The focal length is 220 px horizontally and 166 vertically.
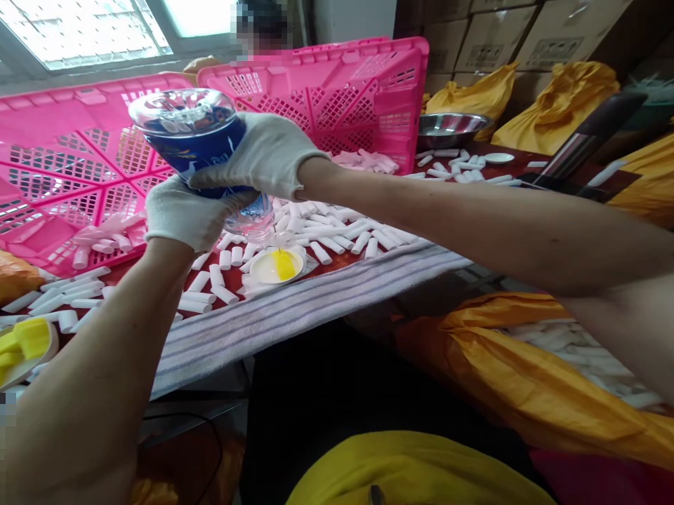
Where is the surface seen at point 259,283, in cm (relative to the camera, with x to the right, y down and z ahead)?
(-13.9, 7.4, 38.2)

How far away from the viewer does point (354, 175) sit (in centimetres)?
16.7

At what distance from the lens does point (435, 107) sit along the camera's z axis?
4.470 feet

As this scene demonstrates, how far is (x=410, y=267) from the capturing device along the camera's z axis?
396mm

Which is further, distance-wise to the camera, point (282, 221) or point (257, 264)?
point (282, 221)

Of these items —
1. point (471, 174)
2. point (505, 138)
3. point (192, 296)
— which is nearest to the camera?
point (192, 296)

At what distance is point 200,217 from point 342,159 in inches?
25.39

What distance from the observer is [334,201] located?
0.18m

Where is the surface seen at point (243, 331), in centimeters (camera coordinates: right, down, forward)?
(-14.2, 15.8, 32.0)

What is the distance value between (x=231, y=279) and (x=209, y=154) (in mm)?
318

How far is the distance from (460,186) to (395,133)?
0.62 metres

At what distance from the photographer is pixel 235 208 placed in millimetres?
219

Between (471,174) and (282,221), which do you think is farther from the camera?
(471,174)

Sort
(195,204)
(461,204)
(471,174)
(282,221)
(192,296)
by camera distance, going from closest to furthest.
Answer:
(461,204), (195,204), (192,296), (282,221), (471,174)

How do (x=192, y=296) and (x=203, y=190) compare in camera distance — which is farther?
(x=192, y=296)

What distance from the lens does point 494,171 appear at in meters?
0.70

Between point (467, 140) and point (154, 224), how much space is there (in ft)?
3.15

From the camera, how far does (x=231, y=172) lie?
177 mm

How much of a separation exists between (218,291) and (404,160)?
0.67 m

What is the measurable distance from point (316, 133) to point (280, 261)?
0.58 meters

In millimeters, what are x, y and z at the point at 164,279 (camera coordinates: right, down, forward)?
(-152, 31, 181)

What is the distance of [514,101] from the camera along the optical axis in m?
1.25

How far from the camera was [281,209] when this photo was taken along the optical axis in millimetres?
529
